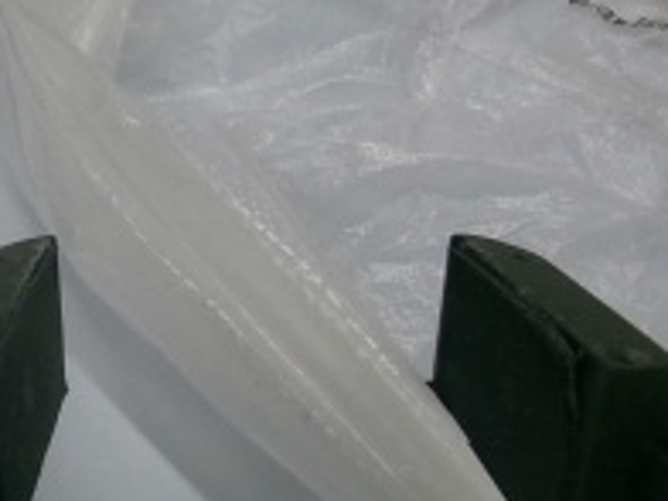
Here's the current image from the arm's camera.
Work out how far the spot at pixel <383, 28> is from the spot at pixel <216, 499>. Answer in centimeters. Number only.
13.2
The spot at pixel <383, 28> and the spot at pixel <216, 499>: which one is nearer to the camera?
spot at pixel <216, 499>
In terms of distance from the camera, does the spot at pixel <584, 264> exceed the spot at pixel <499, 243>? Yes or no?
yes
Distance to the spot at pixel <168, 339> exceeds distance to the spot at pixel <567, 441> by how much in centimeters? Number only.
8.4
